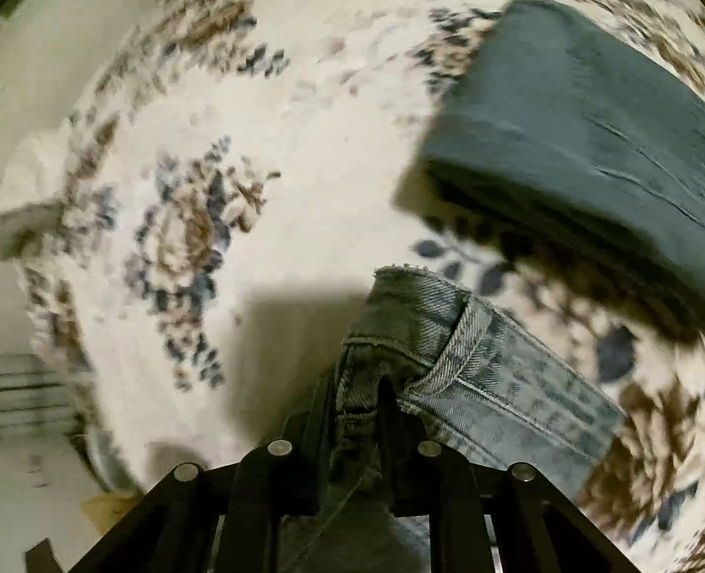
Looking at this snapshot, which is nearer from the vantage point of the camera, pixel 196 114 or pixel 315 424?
pixel 315 424

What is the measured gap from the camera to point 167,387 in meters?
0.113

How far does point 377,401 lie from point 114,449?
0.535 ft

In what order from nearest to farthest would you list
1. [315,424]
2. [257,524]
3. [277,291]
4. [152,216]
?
[257,524] → [315,424] → [277,291] → [152,216]

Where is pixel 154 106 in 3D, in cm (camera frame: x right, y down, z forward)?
(-13.9, -13.1, 15.7)

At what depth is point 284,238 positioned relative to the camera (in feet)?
0.354

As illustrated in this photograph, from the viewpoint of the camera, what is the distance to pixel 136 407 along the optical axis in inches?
4.66

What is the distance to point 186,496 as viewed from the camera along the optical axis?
0.053 m

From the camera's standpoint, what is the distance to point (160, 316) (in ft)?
0.391

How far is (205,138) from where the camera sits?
13.0cm

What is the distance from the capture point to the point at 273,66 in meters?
0.127

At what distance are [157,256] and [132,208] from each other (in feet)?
0.156

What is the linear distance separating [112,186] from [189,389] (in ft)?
0.504

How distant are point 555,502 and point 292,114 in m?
0.161

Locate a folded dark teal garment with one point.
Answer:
[596, 133]

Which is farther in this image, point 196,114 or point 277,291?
point 196,114

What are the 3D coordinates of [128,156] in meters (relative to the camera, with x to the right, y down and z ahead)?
(-0.151, -0.092, 0.154)

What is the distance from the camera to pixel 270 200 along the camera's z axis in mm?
111
